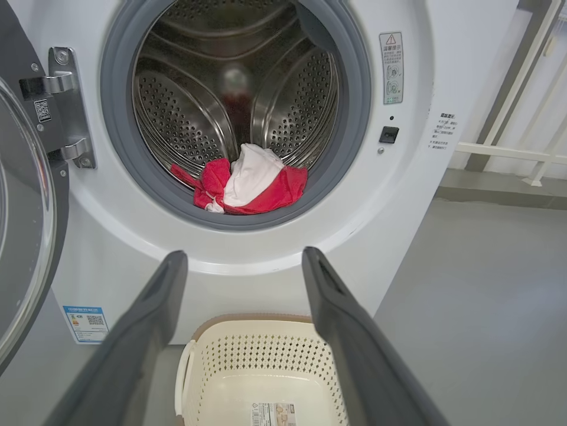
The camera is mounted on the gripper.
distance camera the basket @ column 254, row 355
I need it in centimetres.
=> 53.6 centimeters
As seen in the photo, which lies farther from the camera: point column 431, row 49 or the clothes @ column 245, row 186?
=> the clothes @ column 245, row 186
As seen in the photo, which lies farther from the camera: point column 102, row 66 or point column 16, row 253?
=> point column 102, row 66
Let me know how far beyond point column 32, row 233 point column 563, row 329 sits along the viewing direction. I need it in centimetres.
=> 57.0 centimeters
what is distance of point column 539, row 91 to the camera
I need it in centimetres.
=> 121.9 centimeters
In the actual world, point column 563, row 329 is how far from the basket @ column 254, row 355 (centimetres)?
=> 80.2 centimeters
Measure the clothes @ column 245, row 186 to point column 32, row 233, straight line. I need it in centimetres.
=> 29.0 centimeters
